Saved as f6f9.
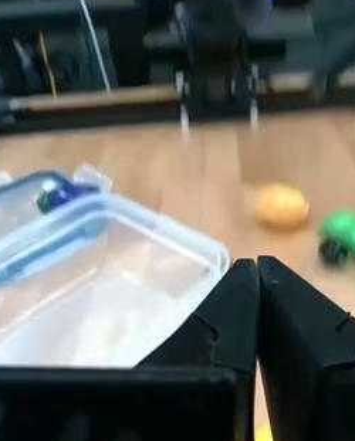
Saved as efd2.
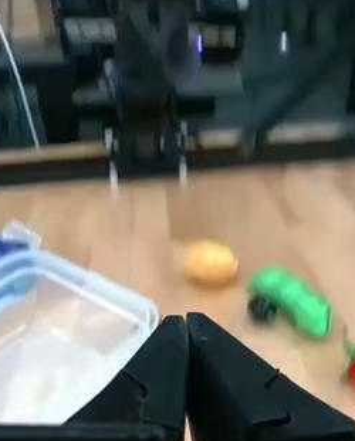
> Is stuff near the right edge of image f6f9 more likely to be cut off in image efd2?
no
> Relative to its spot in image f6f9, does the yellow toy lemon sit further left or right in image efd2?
left
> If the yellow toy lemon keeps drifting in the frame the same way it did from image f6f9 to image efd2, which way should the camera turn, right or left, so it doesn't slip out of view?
left
